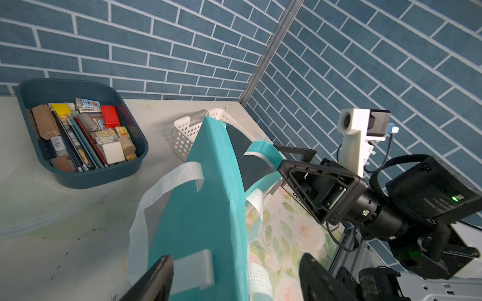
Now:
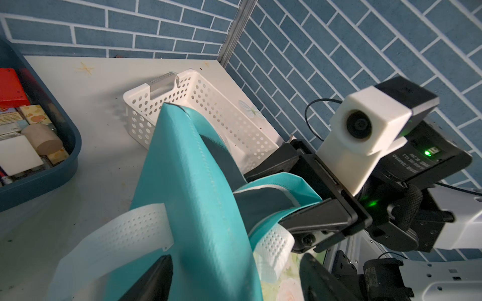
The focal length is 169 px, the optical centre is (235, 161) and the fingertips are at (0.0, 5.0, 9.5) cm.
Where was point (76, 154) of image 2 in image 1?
[145, 155]
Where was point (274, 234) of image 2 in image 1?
[257, 191]
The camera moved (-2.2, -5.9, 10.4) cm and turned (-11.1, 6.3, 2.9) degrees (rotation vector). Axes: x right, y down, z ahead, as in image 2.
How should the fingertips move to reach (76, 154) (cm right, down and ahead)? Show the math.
In image 1: (145, 155)
Lens distortion: small
Corrected for the turn = (145, 155) rotated by (11.1, -6.3, -2.9) degrees = (116, 126)
Disparity in x = 116 - 76 = 40 px
Pixels from centre = 116 - 235 = -119 px
Depth = (focal length * move right - pixels from centre * move ahead) / disparity = (169 * (-2.2) - (-119) * 10.4) / 40 = (-371.8 - (-1237.6)) / 40 = 865.8 / 40 = 21.6 cm
Right of the camera = (x - centre x) * depth / focal length = (76 - 235) * 21.6 / 169 = -20.3 cm
Down from the camera = (y - centre y) * depth / focal length = (154 - 161) * 21.6 / 169 = -0.9 cm
From the fingertips = (right, down, depth) - fingertips = (-20.3, -0.9, 21.6) - (0.0, 5.0, 9.5) = (-20.3, -5.9, 12.1) cm
Is that point where the fingertips would close? no
